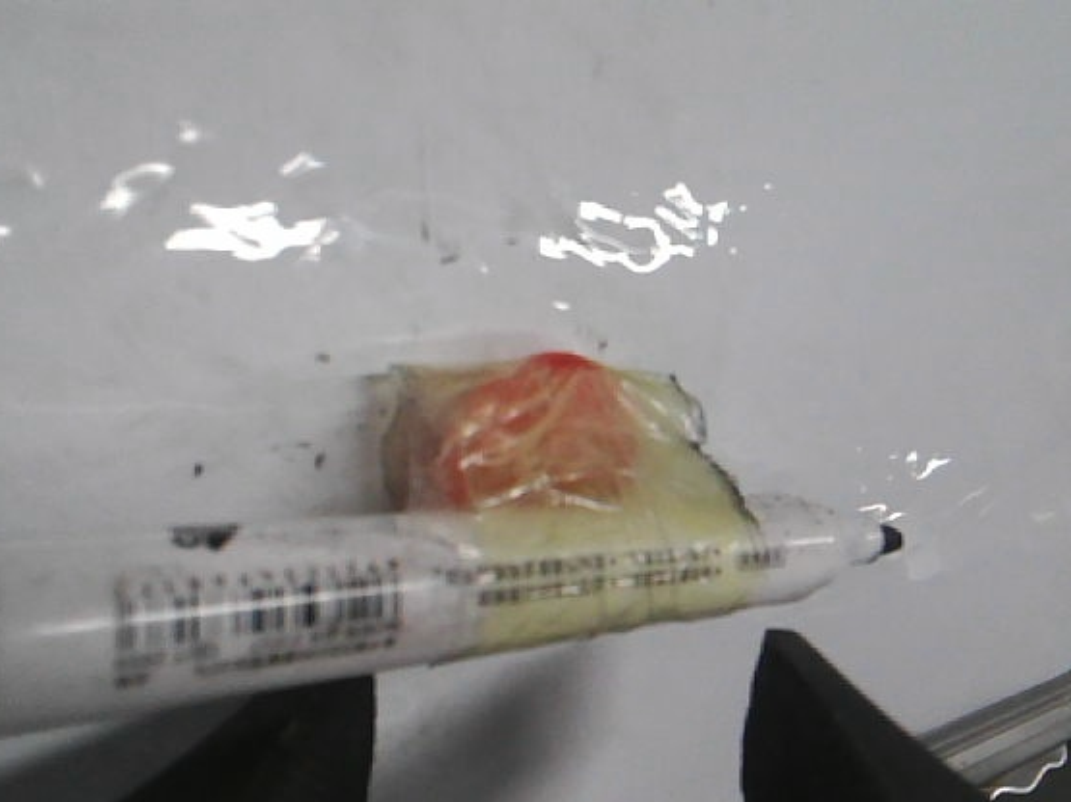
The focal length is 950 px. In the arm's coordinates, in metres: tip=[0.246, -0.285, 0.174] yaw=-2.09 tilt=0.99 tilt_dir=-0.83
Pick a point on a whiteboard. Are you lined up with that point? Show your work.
Whiteboard: pixel (224, 211)
Spot straight below the gripper: (457, 750)
Error right in the picture ≈ -0.052 m
Error up in the picture ≈ 0.037 m
Picture right, in the arm's axes = (cos(yaw), sin(yaw)) = (cos(-2.09), sin(-2.09)) = (-0.496, -0.868)
Picture up, in the arm's axes = (-sin(yaw), cos(yaw)) = (0.868, -0.496)
Move = error right × picture right + error up × picture up = -0.052 × (-0.496, -0.868) + 0.037 × (0.868, -0.496) = (0.058, 0.027) m
Target = tip + move = (0.246, -0.285) + (0.058, 0.027) = (0.304, -0.258) m
Distance to move = √(0.058² + 0.027²) = 0.064 m
Lined up (within 0.02 m)? 0.064 ≥ 0.02, so no
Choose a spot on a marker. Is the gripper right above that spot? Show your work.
Marker: pixel (66, 631)
Spot straight below the gripper: (457, 750)
Error right in the picture ≈ -0.054 m
Error up in the picture ≈ -0.008 m (measured in the arm's xy plane; from this camera angle, the point appears above the landing spot)
Picture right, in the arm's axes = (cos(yaw), sin(yaw)) = (cos(-2.09), sin(-2.09)) = (-0.496, -0.868)
Picture up, in the arm's axes = (-sin(yaw), cos(yaw)) = (0.868, -0.496)
Move = error right × picture right + error up × picture up = -0.054 × (-0.496, -0.868) + (-0.008) × (0.868, -0.496) = (0.020, 0.051) m
Target = tip + move = (0.246, -0.285) + (0.020, 0.051) = (0.266, -0.234) m
Distance to move = √(0.020² + 0.051²) = 0.055 m
Lined up (within 0.02 m)? 0.055 ≥ 0.02, so no
